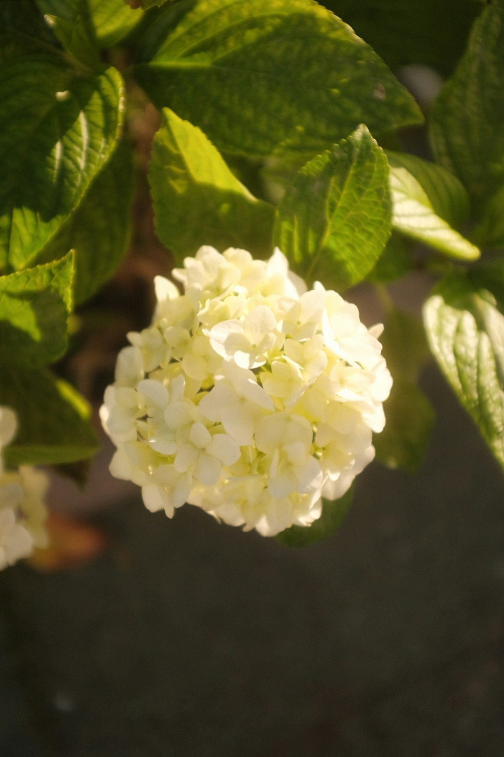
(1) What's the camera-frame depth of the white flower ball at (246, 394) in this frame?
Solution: 18.9 inches.
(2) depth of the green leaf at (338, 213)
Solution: 21.0 inches.
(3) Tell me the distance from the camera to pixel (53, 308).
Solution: 21.3 inches.
